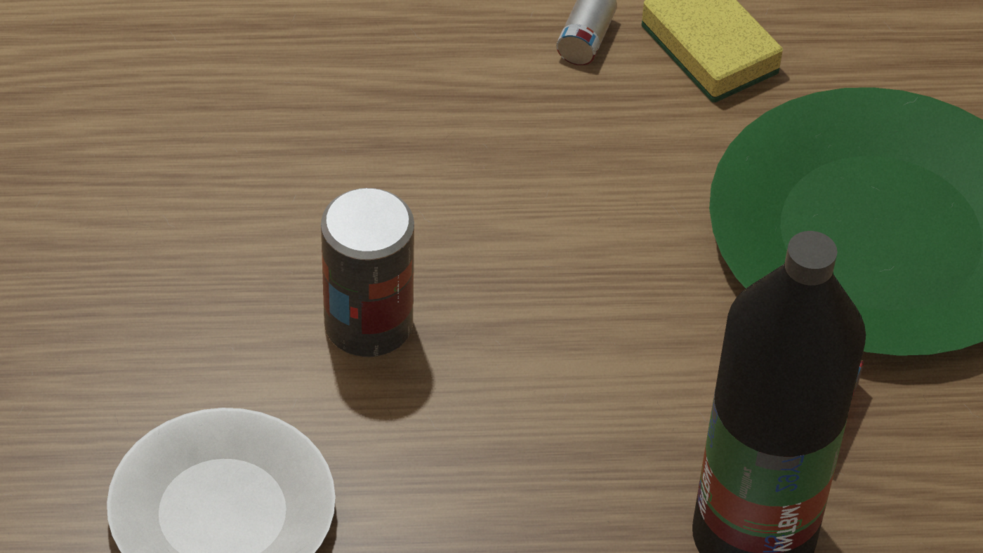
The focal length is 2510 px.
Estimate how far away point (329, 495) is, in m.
1.75
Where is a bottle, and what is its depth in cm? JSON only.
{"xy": [779, 406], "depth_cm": 157.4}
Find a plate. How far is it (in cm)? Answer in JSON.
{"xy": [871, 203], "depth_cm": 195.3}
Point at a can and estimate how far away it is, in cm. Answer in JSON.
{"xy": [368, 271], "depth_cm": 176.6}
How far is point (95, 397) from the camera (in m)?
1.82
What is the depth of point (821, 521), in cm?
171.6
